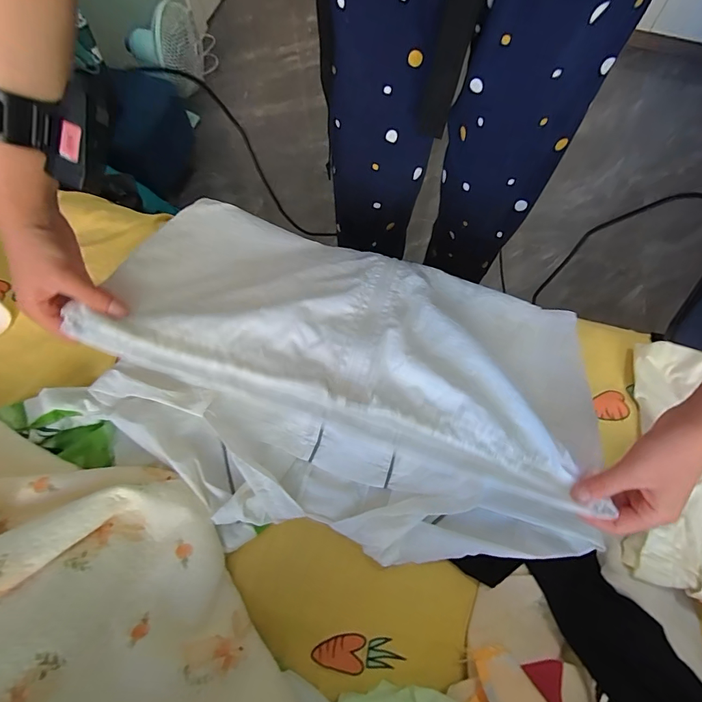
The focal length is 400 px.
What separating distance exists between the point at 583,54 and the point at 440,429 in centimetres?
41.5

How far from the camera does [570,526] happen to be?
0.385 meters

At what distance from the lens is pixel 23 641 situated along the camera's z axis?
1.035 ft

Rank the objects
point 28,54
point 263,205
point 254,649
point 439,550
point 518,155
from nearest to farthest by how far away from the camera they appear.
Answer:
point 28,54, point 254,649, point 439,550, point 518,155, point 263,205

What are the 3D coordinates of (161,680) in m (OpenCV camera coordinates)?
(-0.148, 0.260, 0.321)

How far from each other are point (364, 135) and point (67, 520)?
54.5cm

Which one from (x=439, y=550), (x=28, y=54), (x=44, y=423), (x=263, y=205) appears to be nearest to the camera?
(x=28, y=54)

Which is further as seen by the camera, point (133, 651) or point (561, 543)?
point (561, 543)

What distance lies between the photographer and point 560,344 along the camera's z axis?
445 mm

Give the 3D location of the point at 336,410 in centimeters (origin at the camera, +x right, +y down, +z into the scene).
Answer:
(-1.1, 5.3, 35.3)

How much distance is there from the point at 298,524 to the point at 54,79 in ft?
1.418

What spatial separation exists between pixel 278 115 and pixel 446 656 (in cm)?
156.4

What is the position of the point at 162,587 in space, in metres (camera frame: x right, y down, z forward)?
(-0.168, 0.213, 0.368)

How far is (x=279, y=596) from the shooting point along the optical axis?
1.299 ft

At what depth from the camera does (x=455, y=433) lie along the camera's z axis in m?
0.349

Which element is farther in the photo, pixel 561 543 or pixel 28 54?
pixel 561 543

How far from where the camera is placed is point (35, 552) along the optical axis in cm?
34.8

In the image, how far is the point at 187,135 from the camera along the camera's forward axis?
4.066 ft

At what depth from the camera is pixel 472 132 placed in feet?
1.775

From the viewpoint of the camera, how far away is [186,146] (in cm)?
124.3

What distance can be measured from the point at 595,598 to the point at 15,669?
47.7 centimetres

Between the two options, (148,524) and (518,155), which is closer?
(148,524)

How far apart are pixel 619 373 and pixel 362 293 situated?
1.148 feet
